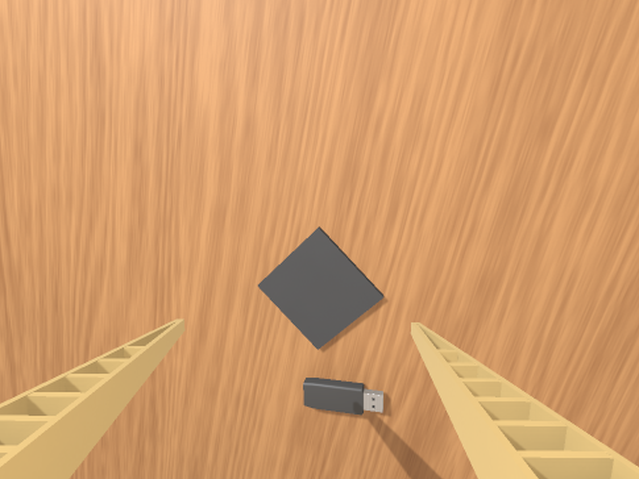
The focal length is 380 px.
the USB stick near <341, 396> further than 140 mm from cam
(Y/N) Y
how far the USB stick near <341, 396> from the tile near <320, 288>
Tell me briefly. Best guess: 69 mm.
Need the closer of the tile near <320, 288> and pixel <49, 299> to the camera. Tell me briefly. Closer: the tile near <320, 288>
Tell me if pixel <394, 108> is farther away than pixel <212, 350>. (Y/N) N
